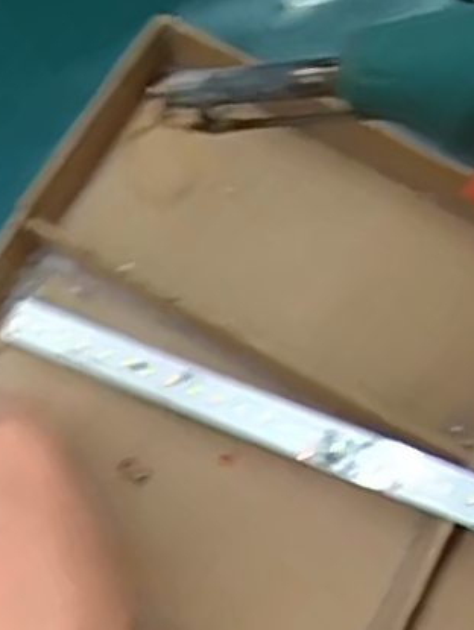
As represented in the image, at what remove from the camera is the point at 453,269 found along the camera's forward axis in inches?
14.22

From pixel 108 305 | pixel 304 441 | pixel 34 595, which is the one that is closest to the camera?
pixel 34 595

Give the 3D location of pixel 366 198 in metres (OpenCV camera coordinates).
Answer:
(0.055, -0.050, 0.367)

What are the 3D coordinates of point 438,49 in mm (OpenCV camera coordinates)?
(54, -72, 232)

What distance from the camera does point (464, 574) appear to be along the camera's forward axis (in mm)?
341

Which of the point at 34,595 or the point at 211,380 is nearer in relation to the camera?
the point at 34,595

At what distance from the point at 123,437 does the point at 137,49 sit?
0.535 ft

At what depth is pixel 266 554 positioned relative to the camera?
0.347 m

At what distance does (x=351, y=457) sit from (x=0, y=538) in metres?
0.135

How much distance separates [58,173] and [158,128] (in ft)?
0.167

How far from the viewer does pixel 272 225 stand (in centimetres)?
37.8

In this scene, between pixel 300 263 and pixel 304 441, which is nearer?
pixel 304 441

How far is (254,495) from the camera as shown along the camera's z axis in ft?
1.151

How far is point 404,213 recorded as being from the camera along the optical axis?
14.37 inches

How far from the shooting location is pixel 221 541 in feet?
1.145

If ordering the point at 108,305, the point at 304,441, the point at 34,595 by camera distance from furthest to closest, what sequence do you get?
1. the point at 108,305
2. the point at 304,441
3. the point at 34,595

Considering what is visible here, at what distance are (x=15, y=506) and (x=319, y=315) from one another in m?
0.170

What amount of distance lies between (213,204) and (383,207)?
73 mm

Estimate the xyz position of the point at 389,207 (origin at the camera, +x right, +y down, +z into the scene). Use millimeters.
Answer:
(64, -46, 367)

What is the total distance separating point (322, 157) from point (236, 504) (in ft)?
0.481

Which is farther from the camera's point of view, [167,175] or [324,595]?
[167,175]

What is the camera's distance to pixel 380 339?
0.376 m

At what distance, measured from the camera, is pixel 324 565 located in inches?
13.52
